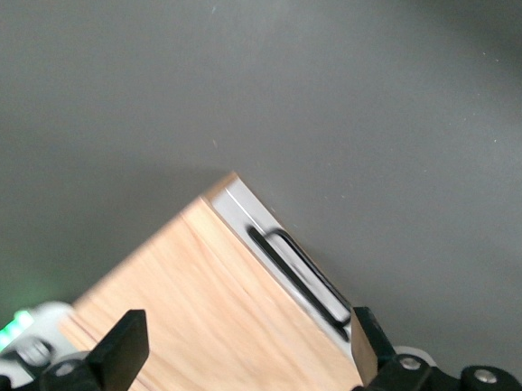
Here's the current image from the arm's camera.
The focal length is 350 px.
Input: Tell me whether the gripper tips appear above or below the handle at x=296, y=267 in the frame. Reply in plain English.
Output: The gripper tips appear below the handle at x=296, y=267 in the frame.
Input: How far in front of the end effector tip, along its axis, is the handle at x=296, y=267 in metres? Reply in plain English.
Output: About 0.289 meters, forward only.
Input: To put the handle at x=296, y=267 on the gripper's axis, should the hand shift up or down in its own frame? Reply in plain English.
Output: Go down.
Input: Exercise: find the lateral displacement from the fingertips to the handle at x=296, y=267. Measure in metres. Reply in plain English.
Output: For the handle at x=296, y=267: 0.041 meters right.
